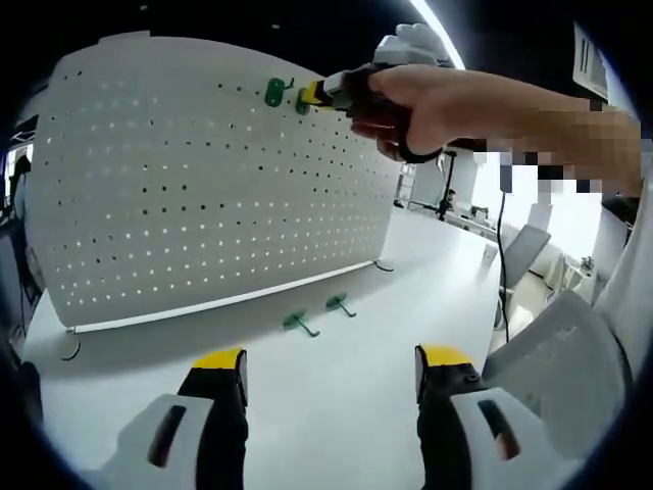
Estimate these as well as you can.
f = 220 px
How far does pixel [225, 79] sit from pixel [355, 375] in m? Leave out the unit.
=> 0.394
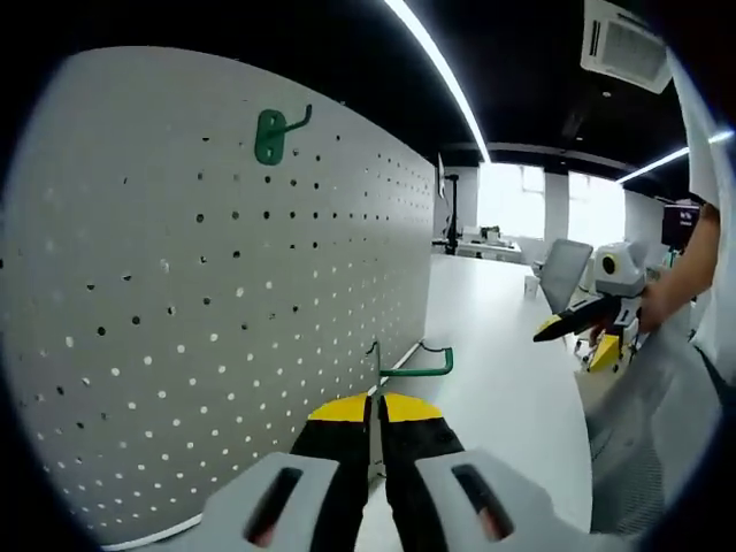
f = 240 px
How far does pixel [437, 78] sit from pixel [438, 211] in m? Leave out the unit.
=> 3.222
